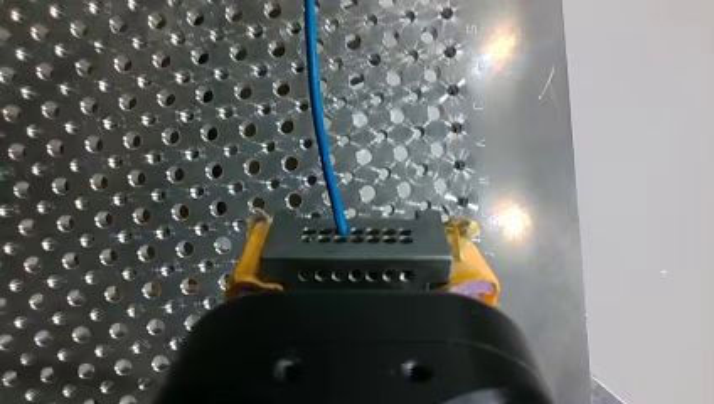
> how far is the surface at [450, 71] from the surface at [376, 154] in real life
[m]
0.06
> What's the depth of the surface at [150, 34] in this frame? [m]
0.27
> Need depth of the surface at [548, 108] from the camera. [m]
0.28
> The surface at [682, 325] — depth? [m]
0.30
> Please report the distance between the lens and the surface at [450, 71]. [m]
0.28
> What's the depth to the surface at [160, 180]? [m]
0.27
